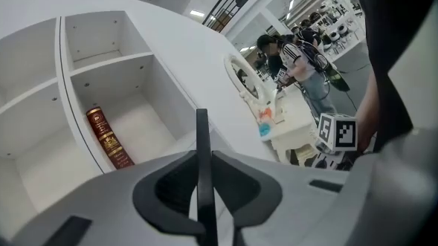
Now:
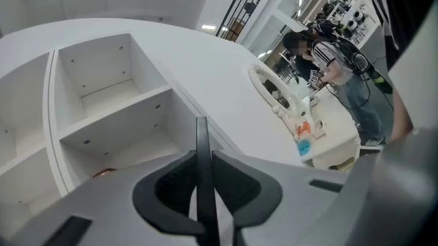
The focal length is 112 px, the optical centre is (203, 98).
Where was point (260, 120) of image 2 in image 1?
[226, 100]
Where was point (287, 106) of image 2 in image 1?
[255, 94]
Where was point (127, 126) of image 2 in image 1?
[116, 79]
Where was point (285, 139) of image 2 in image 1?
[248, 120]
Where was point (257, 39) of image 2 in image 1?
[242, 33]
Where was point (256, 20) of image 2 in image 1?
[243, 15]
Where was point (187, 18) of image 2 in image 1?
[176, 1]
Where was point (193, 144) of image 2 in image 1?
[164, 99]
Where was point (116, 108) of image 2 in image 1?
[114, 60]
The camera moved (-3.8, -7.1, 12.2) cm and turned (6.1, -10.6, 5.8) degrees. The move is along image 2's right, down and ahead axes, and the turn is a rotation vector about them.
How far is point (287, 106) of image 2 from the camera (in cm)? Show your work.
Match in image 1: (255, 94)
Lens distortion: too large to triangulate
Depth by eye ≈ 109.2 cm
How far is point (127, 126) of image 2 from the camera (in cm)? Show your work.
Match in image 1: (116, 79)
Lens distortion: too large to triangulate
Depth by eye ≈ 24.4 cm
